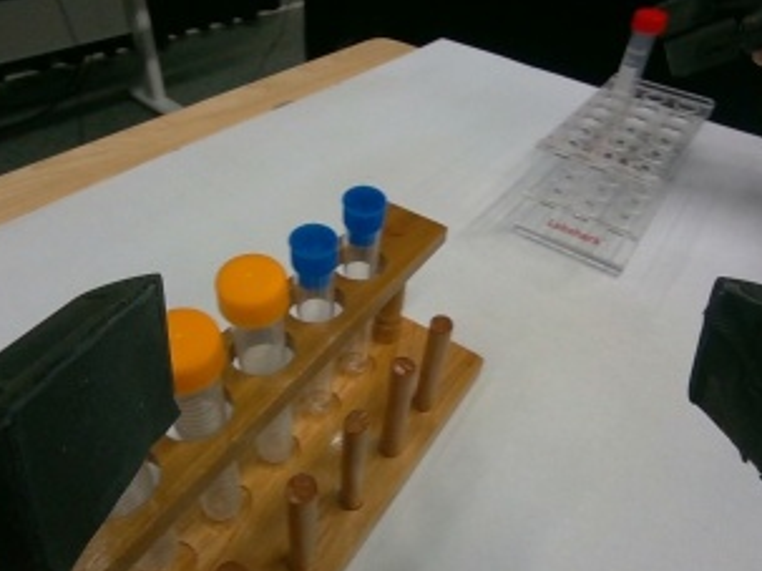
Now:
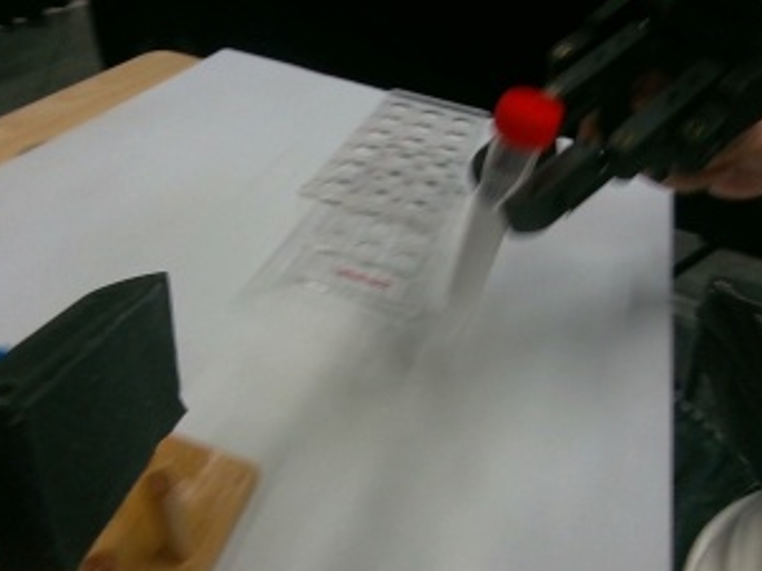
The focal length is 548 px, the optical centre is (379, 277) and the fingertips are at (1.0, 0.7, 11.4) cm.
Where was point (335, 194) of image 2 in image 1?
[567, 150]
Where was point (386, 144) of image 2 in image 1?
[610, 119]
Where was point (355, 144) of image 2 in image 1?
[583, 115]
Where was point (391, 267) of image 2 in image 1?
[605, 223]
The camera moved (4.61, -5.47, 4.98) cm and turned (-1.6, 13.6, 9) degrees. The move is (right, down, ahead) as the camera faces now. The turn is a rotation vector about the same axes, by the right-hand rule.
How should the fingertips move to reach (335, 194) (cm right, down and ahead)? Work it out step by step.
Same point in image 1: (567, 150)
Lens distortion: small
With the camera's turn undone = (567, 150) rotated by (1.6, -13.6, -9) degrees = (409, 123)
Parallax in x = 409 - 335 = 74 px
Pixels from centre = 409 - 379 = 30 px
Depth = (focal length * move right - pixels from centre * move ahead) / parallax = (548 * 4.61 - 30 * 4.98) / 74 = (2526.28 - 149.4) / 74 = 2376.88 / 74 = 32.1 cm
Right of the camera = (x - centre x) * depth / focal length = (335 - 379) * 32.1 / 548 = -2.6 cm
Down from the camera = (y - centre y) * depth / focal length = (194 - 277) * 32.1 / 548 = -4.9 cm
Offset = (right, down, depth) - fingertips = (-2.6, -4.9, 32.1) - (1.0, 0.7, 11.4) = (-3.6, -5.6, 20.7) cm
Is that point where the fingertips would close? no
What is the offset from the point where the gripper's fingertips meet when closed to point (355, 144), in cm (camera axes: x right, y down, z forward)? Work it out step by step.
Same point in image 1: (583, 115)
Lens distortion: small
With the camera's turn undone = (583, 115) rotated by (1.6, -13.6, -9) degrees = (419, 88)
Parallax in x = 419 - 355 = 64 px
Pixels from centre = 419 - 379 = 40 px
Depth = (focal length * move right - pixels from centre * move ahead) / parallax = (548 * 4.61 - 40 * 4.98) / 64 = (2526.28 - 199.2) / 64 = 2327.08 / 64 = 36.4 cm
Right of the camera = (x - centre x) * depth / focal length = (355 - 379) * 36.4 / 548 = -1.6 cm
Down from the camera = (y - centre y) * depth / focal length = (144 - 277) * 36.4 / 548 = -8.8 cm
Offset = (right, down, depth) - fingertips = (-1.6, -8.8, 36.4) - (1.0, 0.7, 11.4) = (-2.6, -9.5, 25.0) cm
Is that point where the fingertips would close? no
